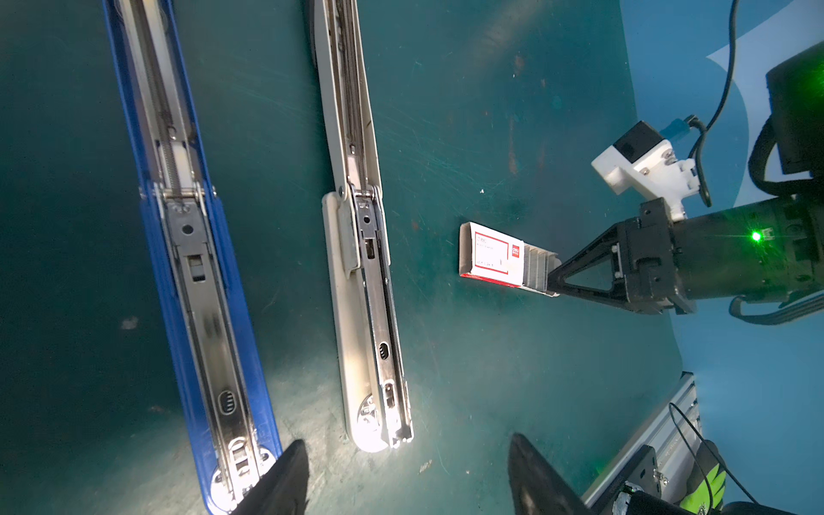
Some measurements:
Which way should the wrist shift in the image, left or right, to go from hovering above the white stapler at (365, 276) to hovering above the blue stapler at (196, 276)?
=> left
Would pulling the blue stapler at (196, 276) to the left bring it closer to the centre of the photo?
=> no
